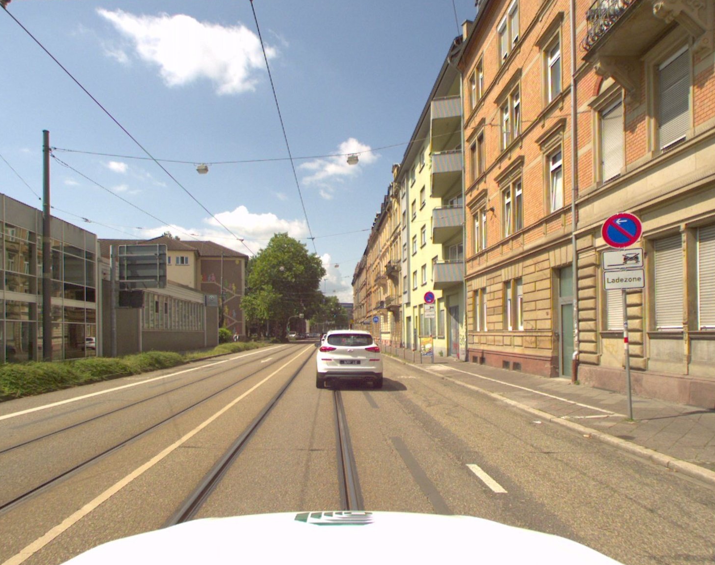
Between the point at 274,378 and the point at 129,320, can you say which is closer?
the point at 274,378

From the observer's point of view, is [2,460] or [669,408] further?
[669,408]

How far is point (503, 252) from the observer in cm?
1939

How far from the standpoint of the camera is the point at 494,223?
804 inches

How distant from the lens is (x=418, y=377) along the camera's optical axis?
16565 mm

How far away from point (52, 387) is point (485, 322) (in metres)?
17.1

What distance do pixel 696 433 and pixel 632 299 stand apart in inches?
187

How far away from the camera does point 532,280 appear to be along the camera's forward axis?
651 inches

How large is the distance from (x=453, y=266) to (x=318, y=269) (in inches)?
2127

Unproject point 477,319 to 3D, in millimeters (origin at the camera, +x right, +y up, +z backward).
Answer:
(5603, -1804, -22953)

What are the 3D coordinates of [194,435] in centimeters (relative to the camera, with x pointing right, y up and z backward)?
(-240, -222, -667)

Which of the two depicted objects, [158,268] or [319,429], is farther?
[158,268]

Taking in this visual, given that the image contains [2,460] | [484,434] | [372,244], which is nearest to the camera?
[2,460]

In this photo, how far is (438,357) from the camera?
27087mm

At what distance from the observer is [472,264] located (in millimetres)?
23265

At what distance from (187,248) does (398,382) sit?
62.1 m

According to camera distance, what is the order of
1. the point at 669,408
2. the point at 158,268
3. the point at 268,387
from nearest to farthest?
the point at 669,408 → the point at 268,387 → the point at 158,268

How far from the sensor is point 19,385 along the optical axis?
11.6 m

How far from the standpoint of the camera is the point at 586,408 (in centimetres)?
911

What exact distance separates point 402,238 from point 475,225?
21.1 meters

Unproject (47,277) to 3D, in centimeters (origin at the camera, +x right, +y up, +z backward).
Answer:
(-1401, 22, -2069)

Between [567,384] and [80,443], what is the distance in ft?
38.2

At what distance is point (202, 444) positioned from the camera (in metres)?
6.17
